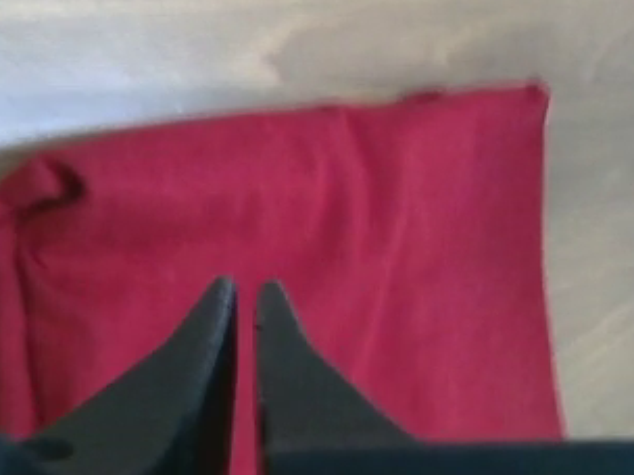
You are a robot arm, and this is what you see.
A string stretched from pixel (51, 169) to pixel (92, 380) would measure 6.3 cm.
In this image, the depth of pixel (491, 357) is roughly 37.3 cm.
Pixel (449, 453) has a depth from the camera of 3.4 cm.
